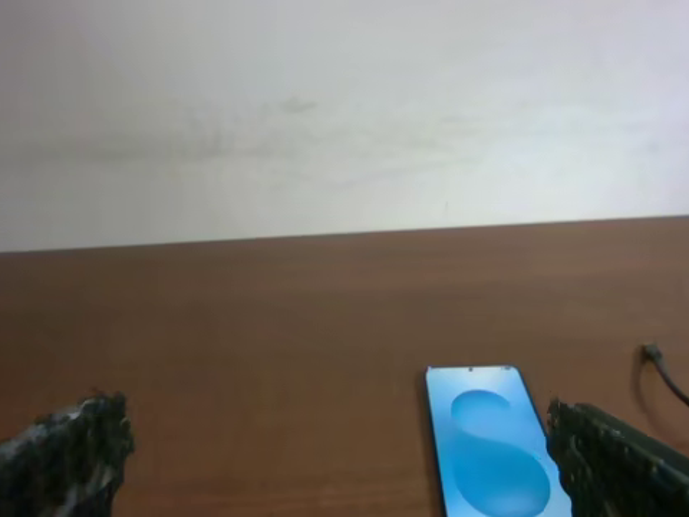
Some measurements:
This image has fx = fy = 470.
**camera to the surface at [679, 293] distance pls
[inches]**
Approximately 18.1 in

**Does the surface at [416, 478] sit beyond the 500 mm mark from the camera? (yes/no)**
No

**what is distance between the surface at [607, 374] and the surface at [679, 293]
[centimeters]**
Approximately 17.0 cm

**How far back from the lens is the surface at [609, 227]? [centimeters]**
Approximately 60.9 cm

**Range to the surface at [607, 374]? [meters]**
Approximately 0.364 m

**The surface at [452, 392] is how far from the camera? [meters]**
Approximately 0.351 m

